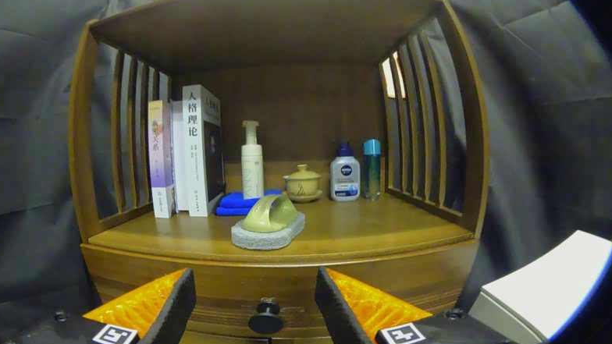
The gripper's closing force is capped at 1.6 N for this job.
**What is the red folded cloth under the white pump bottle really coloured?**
Blue

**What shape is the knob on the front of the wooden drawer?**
Round

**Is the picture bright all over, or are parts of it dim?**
Parts are dim

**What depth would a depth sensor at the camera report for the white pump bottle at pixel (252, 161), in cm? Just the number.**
50.8

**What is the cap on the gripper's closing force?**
The gripper's closing force is capped at 1.6 N.

